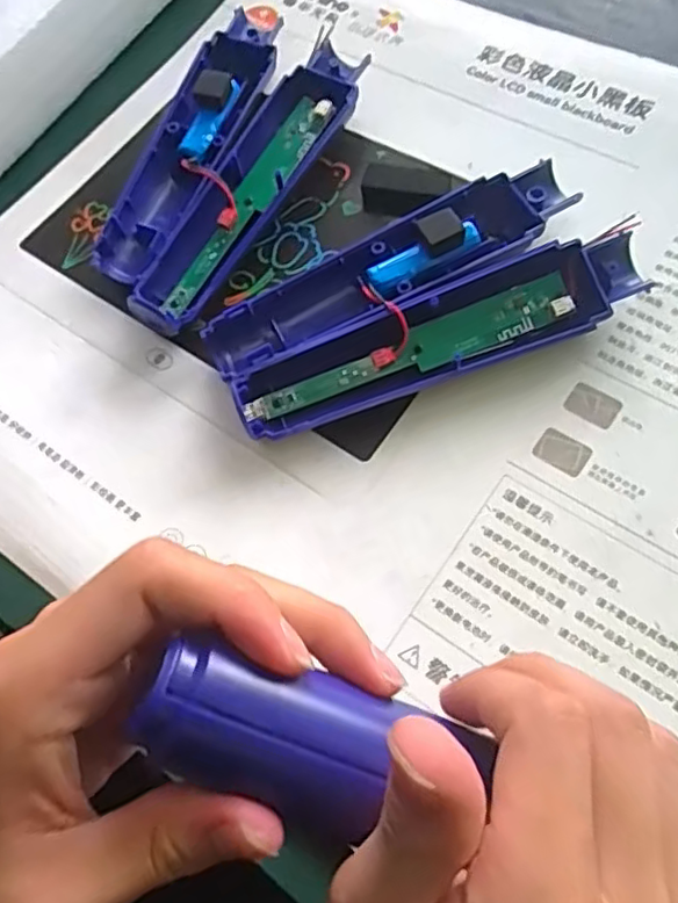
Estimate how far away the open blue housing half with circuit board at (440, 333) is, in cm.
29.6
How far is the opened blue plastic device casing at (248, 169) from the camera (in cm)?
34.1
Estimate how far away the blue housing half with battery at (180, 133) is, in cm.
35.6
